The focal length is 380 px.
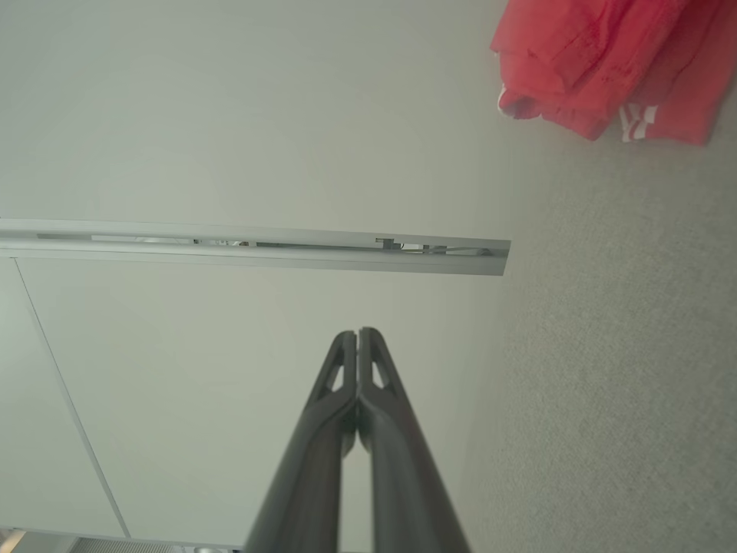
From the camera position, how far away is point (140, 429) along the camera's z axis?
79.5cm

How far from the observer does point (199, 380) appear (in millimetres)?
736

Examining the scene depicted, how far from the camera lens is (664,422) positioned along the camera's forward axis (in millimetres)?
179

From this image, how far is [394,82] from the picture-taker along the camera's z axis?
1.627 feet

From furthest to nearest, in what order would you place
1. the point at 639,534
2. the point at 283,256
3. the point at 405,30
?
the point at 283,256 > the point at 405,30 > the point at 639,534

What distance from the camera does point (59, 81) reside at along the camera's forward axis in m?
0.49

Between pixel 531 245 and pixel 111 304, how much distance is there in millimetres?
688

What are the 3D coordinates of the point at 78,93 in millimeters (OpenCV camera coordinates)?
(-409, -259, 501)

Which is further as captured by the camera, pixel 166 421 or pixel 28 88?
pixel 166 421

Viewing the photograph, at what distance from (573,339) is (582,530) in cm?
12.3

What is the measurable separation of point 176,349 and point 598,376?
2.278ft

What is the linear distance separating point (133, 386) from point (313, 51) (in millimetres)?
708

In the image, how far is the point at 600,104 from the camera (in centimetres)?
16.1

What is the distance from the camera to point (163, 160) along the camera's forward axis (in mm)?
546

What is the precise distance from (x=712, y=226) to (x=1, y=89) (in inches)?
31.10

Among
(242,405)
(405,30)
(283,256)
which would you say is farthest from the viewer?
(242,405)

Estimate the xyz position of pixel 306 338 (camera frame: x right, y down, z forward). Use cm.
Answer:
(-11.5, 11.4, 68.9)

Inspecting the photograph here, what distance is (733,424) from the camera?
0.472 ft

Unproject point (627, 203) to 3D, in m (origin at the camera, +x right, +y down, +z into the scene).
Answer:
(0.144, -0.040, 0.213)

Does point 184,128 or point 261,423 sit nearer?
point 184,128

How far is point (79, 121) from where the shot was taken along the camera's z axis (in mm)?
517

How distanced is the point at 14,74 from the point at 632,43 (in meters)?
0.72

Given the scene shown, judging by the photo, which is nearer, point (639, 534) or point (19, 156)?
point (639, 534)
